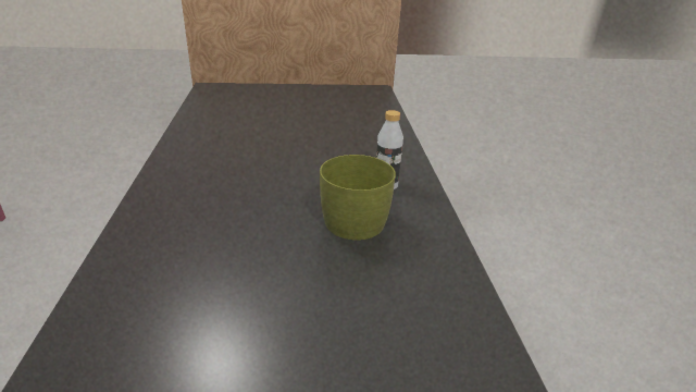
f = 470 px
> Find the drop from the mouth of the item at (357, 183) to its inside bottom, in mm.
106 mm.
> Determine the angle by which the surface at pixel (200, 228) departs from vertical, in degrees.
90°.
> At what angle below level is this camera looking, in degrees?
31°.
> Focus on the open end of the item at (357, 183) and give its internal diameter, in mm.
135 mm.
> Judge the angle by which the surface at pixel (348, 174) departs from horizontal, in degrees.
87°.
